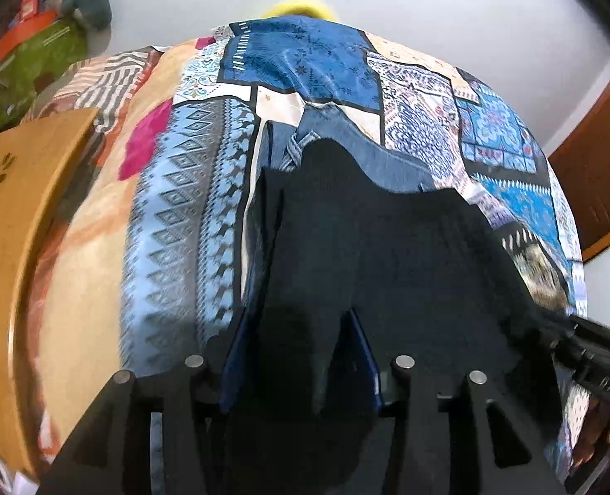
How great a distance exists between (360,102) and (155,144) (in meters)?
0.22

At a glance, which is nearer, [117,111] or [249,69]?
[249,69]

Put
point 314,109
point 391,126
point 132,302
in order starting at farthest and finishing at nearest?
point 391,126, point 314,109, point 132,302

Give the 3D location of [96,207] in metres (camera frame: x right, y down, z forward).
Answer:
(-0.177, -0.035, 0.160)

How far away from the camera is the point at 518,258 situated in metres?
0.19

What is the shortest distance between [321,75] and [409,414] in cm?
30.9

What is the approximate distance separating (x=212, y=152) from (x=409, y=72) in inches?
12.84

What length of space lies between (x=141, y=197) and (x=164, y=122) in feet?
0.29

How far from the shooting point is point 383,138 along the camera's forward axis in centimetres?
26.1

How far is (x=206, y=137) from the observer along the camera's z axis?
178mm

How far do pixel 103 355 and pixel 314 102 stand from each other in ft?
0.96

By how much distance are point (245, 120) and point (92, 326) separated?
0.648ft

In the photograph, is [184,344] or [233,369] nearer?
[233,369]

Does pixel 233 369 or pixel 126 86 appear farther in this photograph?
pixel 126 86

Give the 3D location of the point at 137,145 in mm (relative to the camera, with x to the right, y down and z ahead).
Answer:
(-153, -94, 181)

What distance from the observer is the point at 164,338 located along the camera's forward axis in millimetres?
134

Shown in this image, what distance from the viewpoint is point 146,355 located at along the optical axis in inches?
4.84

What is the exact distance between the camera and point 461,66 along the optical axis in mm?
870

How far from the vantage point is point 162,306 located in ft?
0.46

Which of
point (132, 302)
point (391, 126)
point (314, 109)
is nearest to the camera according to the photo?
point (132, 302)

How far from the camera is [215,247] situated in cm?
16.8

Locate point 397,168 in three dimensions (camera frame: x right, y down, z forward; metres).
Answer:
(0.090, -0.077, 0.228)

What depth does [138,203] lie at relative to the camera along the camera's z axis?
0.14 m
